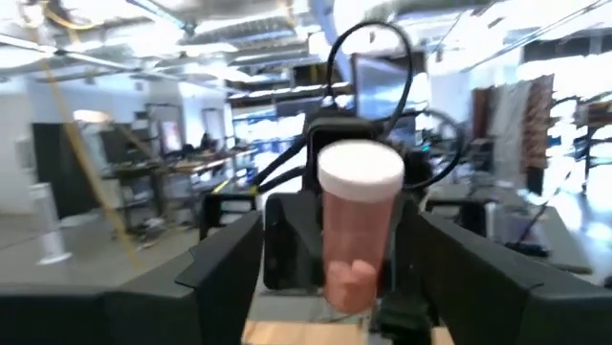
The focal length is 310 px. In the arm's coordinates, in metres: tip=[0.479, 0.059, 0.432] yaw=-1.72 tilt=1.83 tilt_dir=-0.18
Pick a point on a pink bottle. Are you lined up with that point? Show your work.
Pink bottle: pixel (349, 245)
Spot straight below the gripper: (337, 229)
Error right in the image ~ 0.004 m
Error up in the image ~ 0.007 m (measured in the arm's xy plane; from this camera angle, the point appears below the landing spot)
Image right, in the arm's axes = (cos(yaw), sin(yaw)) = (cos(-1.72), sin(-1.72)) = (-0.149, -0.989)
Image up, in the arm's axes = (-sin(yaw), cos(yaw)) = (0.989, -0.149)
Move = error right * image right + error up * image up = 0.004 * (-0.149, -0.989) + 0.007 * (0.989, -0.149) = (0.006, -0.005) m
Goal = tip + move = (0.479, 0.059) + (0.006, -0.005) = (0.485, 0.054) m
Distance to move = sqrt(0.006**2 + (-0.005)**2) = 0.008 m
Lined up (within 0.02 m)? 0.008 < 0.02, so yes
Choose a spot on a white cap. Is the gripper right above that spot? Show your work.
White cap: pixel (361, 172)
Spot straight below the gripper: (337, 229)
Error right in the image ~ 0.010 m
Error up in the image ~ 0.000 m
Image right, in the arm's axes = (cos(yaw), sin(yaw)) = (cos(-1.72), sin(-1.72)) = (-0.149, -0.989)
Image up, in the arm's axes = (-sin(yaw), cos(yaw)) = (0.989, -0.149)
Move = error right * image right + error up * image up = 0.010 * (-0.149, -0.989) + 0.000 * (0.989, -0.149) = (-0.001, -0.010) m
Goal = tip + move = (0.479, 0.059) + (-0.001, -0.010) = (0.478, 0.049) m
Distance to move = sqrt((-0.001)**2 + (-0.010)**2) = 0.010 m
Lined up (within 0.02 m)? 0.010 < 0.02, so yes
